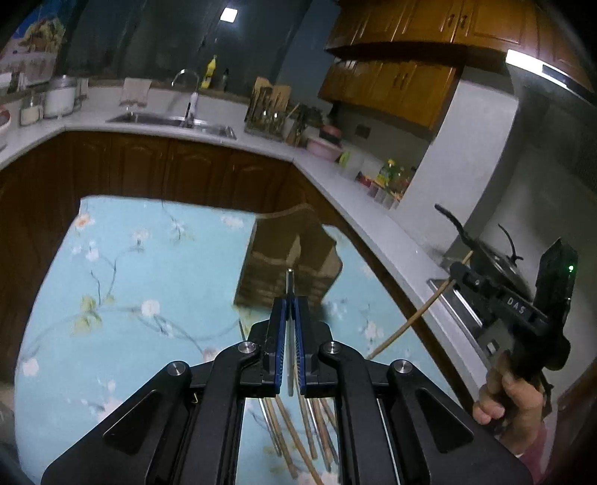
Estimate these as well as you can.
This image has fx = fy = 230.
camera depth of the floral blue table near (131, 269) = 0.34 m
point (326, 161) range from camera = 1.60 m
